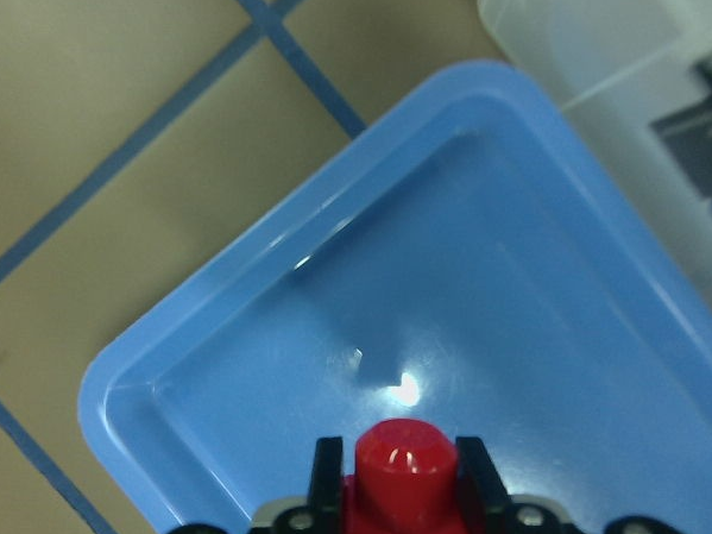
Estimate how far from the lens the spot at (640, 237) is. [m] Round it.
0.24 m.
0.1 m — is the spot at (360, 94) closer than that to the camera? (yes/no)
No.
